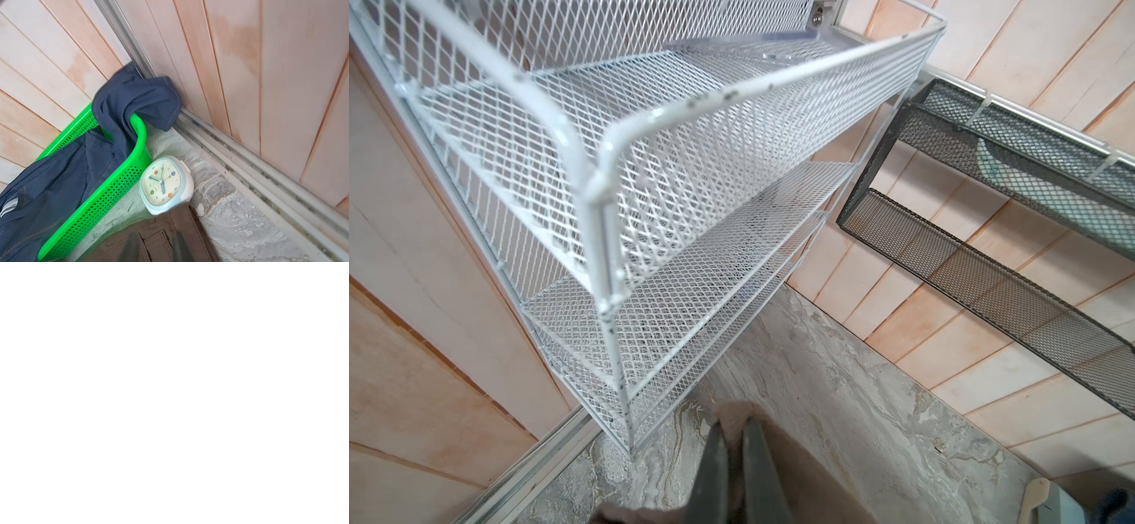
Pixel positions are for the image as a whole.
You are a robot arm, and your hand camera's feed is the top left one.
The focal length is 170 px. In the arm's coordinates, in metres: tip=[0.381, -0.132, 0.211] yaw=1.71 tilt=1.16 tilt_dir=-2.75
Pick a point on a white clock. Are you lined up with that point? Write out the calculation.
White clock: at (166, 185)
Spot straight below the gripper: (223, 259)
Offset right in the image: about -0.071 m
Offset up in the image: about 0.108 m
Image right, in the arm's axes = (cos(yaw), sin(yaw)) = (cos(1.71), sin(1.71)) = (-0.139, 0.990)
Image up, in the arm's axes = (-sin(yaw), cos(yaw)) = (-0.990, -0.139)
Move = offset right * image right + offset up * image up = -0.071 * (-0.139, 0.990) + 0.108 * (-0.990, -0.139) = (-0.097, -0.085) m
Goal = tip + move = (0.381, -0.132) + (-0.097, -0.085) = (0.284, -0.217) m
Distance to move = sqrt((-0.097)^2 + (-0.085)^2) = 0.129 m
Lined up (within 0.02 m)? 0.129 >= 0.02, so no
